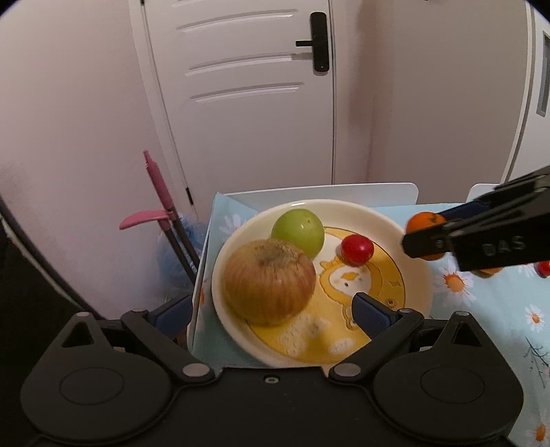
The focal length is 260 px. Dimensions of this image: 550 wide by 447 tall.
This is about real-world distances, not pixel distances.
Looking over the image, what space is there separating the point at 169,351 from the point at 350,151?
1.260m

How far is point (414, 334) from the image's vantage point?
79mm

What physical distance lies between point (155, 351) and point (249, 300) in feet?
0.373

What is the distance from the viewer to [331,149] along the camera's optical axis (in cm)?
116.0

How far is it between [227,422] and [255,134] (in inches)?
46.36

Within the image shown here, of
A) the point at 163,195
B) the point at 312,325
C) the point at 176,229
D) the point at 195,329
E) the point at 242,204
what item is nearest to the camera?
the point at 195,329

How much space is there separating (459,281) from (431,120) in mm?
607

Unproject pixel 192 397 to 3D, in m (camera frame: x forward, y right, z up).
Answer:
(0.050, -0.019, -0.038)

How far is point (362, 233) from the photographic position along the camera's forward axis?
279mm

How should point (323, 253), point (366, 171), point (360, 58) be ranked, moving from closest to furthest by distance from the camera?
point (323, 253) → point (360, 58) → point (366, 171)

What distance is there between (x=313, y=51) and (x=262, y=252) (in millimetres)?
1010

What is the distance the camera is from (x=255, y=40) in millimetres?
807

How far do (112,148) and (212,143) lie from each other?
0.504 metres

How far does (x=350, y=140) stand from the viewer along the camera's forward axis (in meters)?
1.130

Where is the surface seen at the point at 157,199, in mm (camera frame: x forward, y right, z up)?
(1075, -519, 172)

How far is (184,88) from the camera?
3.050 feet

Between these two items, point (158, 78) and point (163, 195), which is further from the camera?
point (158, 78)

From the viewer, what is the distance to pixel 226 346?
198mm

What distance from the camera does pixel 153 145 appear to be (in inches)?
39.97

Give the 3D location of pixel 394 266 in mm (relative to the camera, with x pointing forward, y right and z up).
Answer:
(242, 125, -30)

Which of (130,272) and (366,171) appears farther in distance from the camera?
(366,171)

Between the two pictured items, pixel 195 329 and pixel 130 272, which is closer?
pixel 195 329

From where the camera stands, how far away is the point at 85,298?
555 mm
